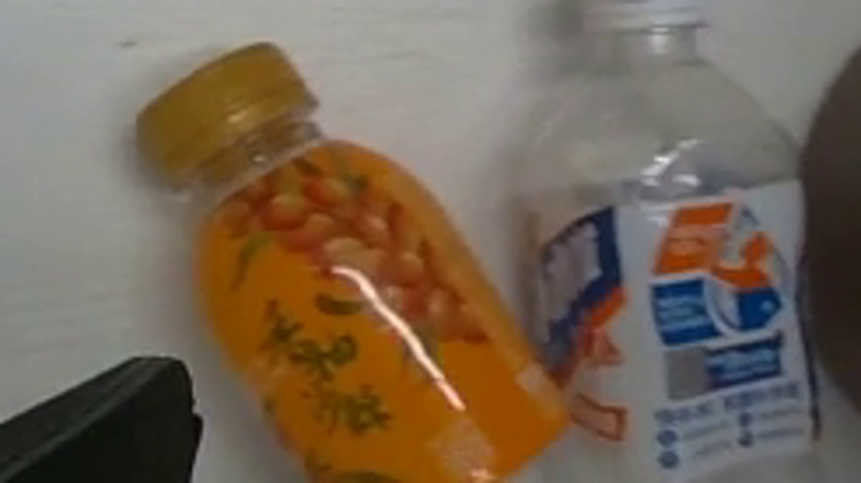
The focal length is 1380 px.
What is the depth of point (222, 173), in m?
0.312
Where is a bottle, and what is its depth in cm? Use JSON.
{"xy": [355, 316], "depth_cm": 30.1}
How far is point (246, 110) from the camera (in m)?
0.311
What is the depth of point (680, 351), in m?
0.338
